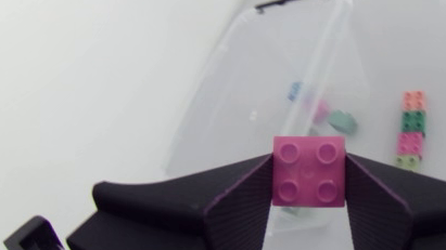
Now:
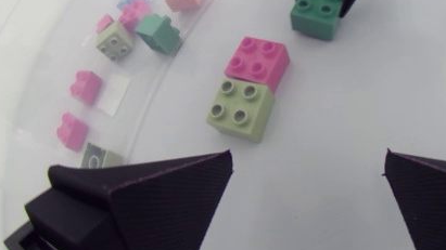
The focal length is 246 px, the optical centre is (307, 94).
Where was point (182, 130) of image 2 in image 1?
hidden
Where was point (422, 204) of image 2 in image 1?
on the gripper
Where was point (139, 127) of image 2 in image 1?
hidden
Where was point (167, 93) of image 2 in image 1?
hidden
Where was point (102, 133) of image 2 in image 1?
hidden
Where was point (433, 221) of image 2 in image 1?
on the gripper
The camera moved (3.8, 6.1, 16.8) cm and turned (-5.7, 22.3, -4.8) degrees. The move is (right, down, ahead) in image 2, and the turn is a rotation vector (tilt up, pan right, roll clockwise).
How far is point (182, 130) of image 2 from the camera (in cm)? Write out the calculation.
Same point in image 1: hidden, so can't triangulate
Depth by eye ≈ 16.0 cm
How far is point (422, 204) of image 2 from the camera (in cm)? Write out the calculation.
Same point in image 1: it moves with the camera, so can't triangulate
Depth by eye ≈ 7.1 cm
